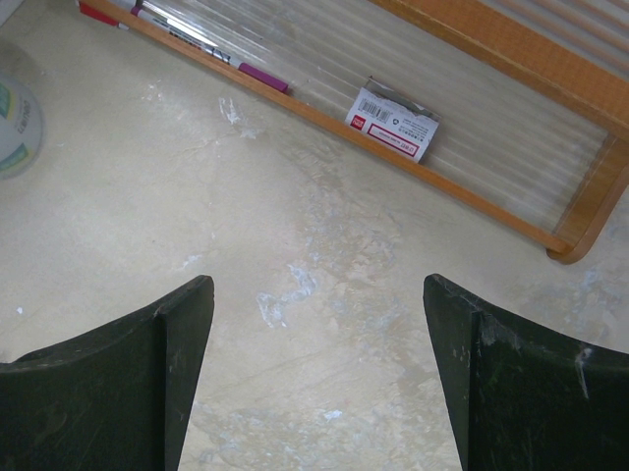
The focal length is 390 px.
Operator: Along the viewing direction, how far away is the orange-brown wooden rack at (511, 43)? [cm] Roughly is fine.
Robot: 17
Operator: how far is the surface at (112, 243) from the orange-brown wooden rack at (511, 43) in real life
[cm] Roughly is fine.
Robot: 33
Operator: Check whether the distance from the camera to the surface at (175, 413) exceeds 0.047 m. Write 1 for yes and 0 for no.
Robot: 1
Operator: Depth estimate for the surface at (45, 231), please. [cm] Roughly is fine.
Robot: 34
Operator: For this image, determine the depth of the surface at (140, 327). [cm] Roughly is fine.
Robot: 9
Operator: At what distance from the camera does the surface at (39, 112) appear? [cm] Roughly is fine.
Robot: 33
